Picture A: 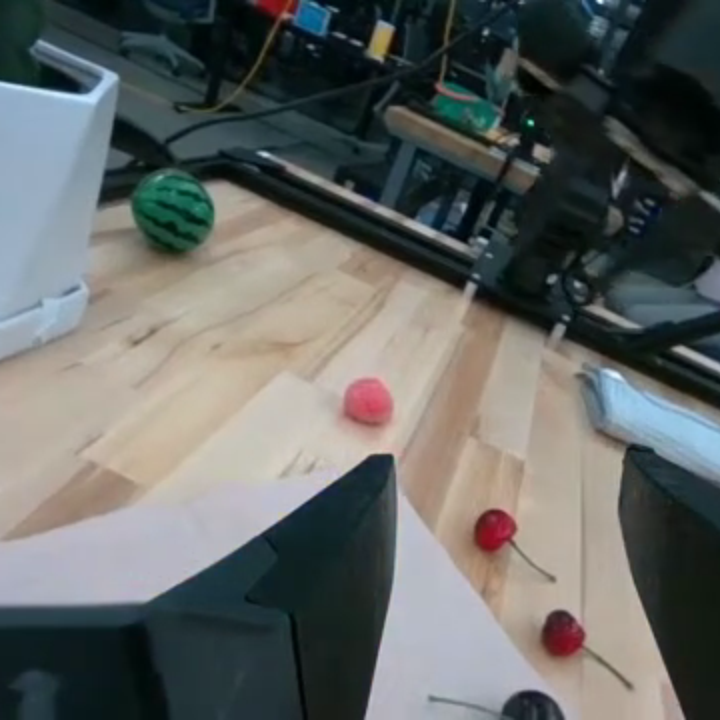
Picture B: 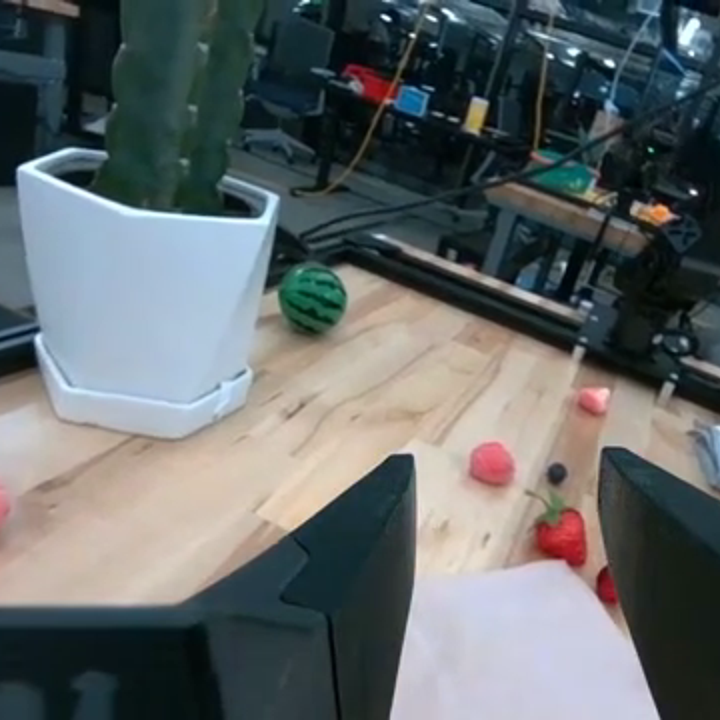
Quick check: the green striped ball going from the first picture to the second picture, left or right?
Right.
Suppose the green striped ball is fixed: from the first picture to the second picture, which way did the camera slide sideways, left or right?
Left.
